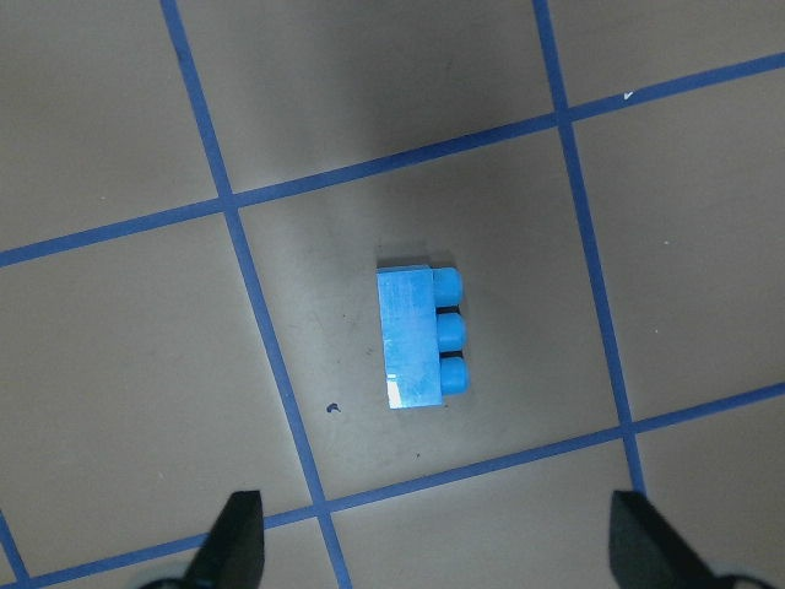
Question: For the blue block, is its width over 11 cm?
A. No
B. Yes
Answer: A

Question: Along whichever side is longest, how long is the blue block?
A. 5.3 cm
B. 9.6 cm
Answer: B

Question: The blue block is how far from the camera?
A. 18.8 cm
B. 37.0 cm
C. 4.8 cm
D. 9.5 cm
Answer: B

